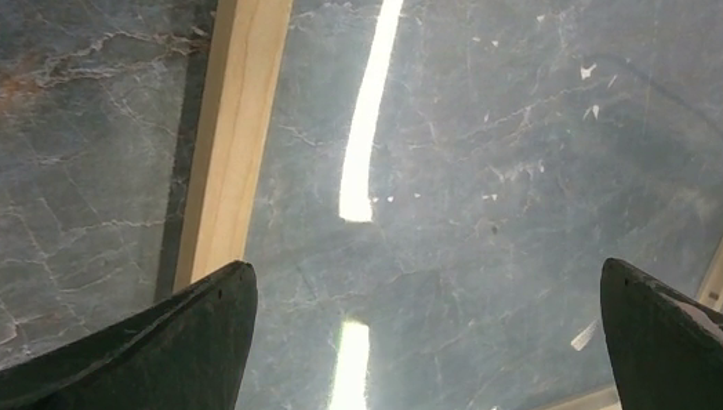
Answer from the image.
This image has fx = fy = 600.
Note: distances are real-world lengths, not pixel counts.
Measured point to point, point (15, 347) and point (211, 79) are 10cm apart.
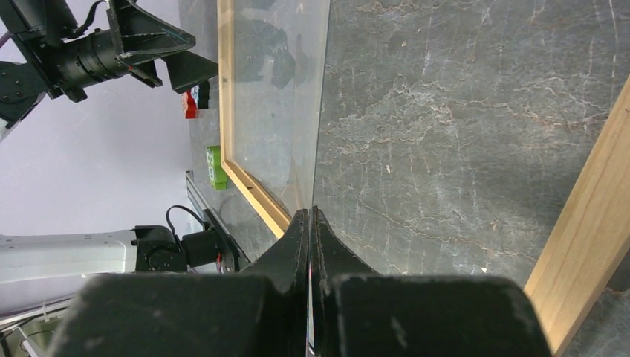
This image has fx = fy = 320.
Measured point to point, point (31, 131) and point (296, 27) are 68cm apart.
